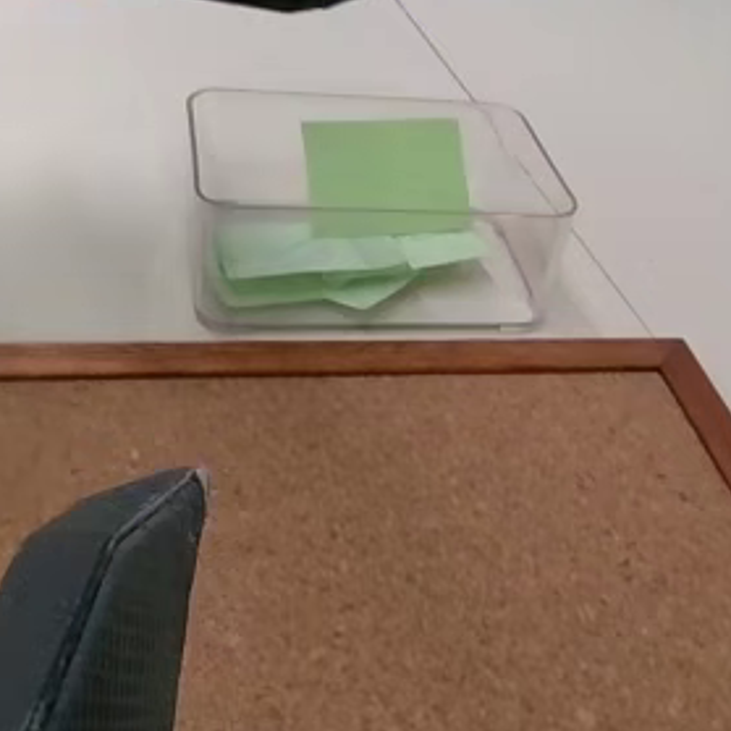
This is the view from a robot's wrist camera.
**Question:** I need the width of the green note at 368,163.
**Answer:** 6.6 cm

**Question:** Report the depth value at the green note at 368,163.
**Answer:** 43.1 cm

